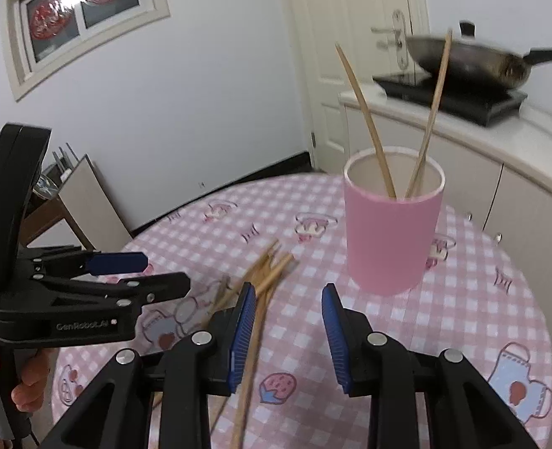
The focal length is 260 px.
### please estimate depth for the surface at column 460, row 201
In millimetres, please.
About 363 mm

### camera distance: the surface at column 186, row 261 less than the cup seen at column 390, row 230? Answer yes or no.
No

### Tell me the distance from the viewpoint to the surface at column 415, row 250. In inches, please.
About 7.1 in

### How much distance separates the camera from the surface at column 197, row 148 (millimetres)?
About 1502 mm

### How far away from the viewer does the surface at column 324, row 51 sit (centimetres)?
About 113.9 cm

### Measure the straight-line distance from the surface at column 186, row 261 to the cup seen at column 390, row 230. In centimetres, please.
About 24.5 cm

